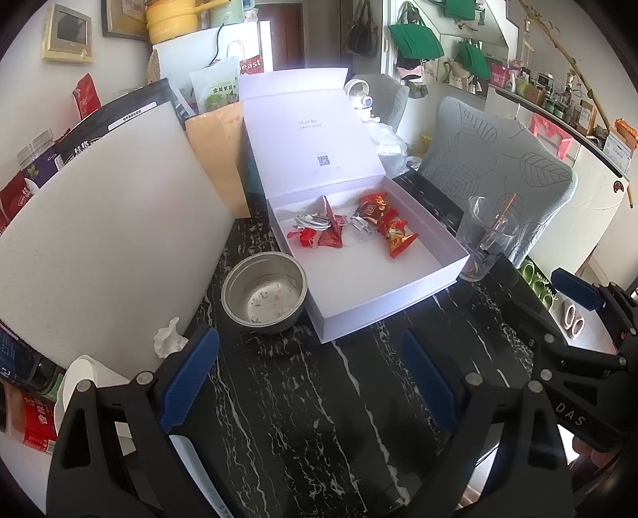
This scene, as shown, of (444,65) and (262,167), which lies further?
(444,65)

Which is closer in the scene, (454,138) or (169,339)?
(169,339)

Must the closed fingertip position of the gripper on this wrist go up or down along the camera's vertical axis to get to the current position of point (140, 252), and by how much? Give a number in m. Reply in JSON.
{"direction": "up", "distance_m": 0.039}

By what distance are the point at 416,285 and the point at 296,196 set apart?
0.230 metres

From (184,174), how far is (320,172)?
0.217m

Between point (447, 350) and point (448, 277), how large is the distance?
10.0 centimetres

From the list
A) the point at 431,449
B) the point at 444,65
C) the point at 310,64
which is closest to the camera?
the point at 431,449

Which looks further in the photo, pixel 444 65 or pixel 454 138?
pixel 444 65

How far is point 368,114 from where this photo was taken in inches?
22.77

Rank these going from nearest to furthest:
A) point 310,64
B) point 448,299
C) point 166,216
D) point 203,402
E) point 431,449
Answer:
point 431,449 → point 203,402 → point 166,216 → point 448,299 → point 310,64

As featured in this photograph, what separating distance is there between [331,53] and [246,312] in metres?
3.512

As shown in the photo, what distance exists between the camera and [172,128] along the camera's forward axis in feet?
0.890

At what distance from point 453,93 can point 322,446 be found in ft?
8.574

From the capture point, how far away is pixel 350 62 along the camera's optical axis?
7.322 ft

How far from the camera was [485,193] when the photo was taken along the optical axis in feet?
1.595

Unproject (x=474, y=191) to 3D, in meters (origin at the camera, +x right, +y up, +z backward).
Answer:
(0.420, 0.167, -0.509)

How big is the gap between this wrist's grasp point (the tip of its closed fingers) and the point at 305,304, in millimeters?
162

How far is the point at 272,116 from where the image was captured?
0.394 metres

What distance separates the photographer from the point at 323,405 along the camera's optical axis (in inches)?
8.80

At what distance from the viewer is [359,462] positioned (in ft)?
0.580

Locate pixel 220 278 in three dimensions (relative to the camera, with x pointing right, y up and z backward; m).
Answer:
(-0.132, -0.033, -0.342)

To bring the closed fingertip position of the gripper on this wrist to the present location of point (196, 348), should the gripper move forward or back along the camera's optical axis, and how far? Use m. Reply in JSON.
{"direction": "back", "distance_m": 0.042}

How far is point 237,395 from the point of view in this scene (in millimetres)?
230

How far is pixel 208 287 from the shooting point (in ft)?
1.084

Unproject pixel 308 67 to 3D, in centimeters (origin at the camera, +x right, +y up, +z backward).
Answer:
(-3.2, 296.4, -300.0)

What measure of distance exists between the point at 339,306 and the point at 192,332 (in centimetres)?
19.5

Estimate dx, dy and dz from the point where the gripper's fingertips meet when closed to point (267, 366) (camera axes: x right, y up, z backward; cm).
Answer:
(-4.8, -9.0, -12.4)
